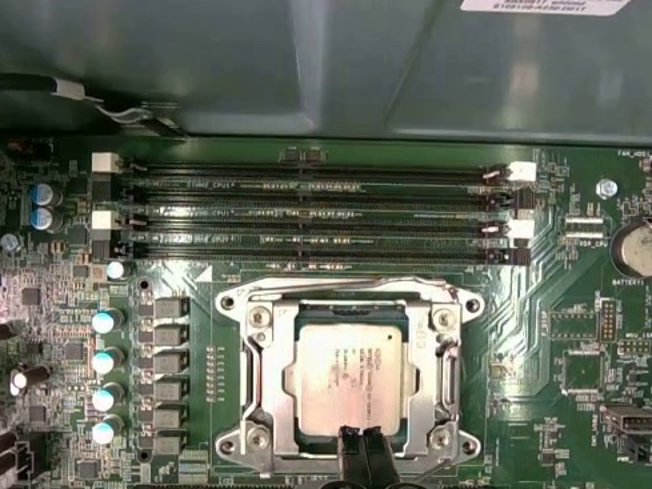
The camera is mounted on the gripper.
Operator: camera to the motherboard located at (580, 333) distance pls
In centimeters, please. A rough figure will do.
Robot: Approximately 21 centimeters
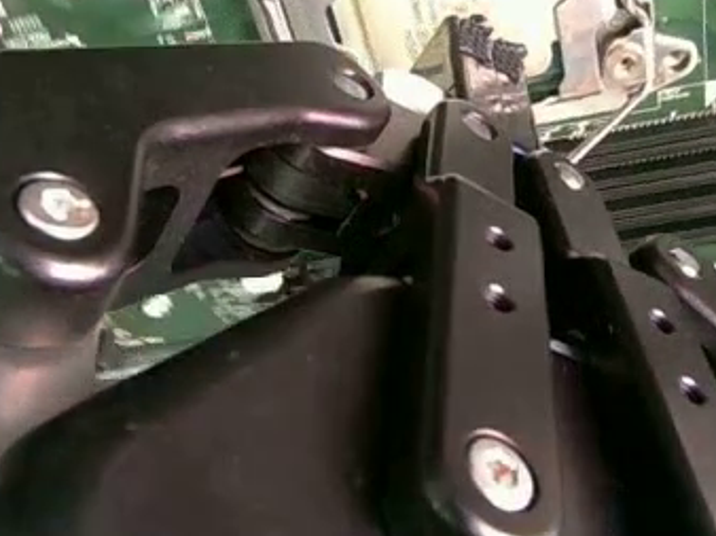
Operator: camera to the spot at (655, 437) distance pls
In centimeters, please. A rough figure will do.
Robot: Approximately 8 centimeters
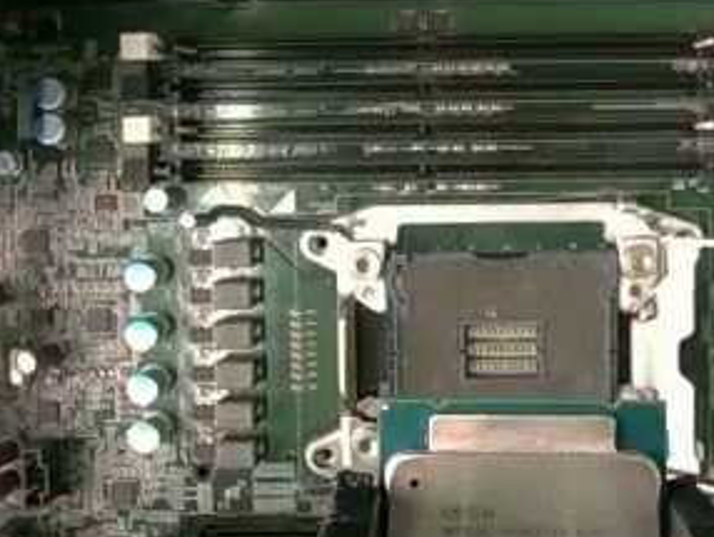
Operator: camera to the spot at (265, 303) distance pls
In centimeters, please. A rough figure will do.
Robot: Approximately 27 centimeters
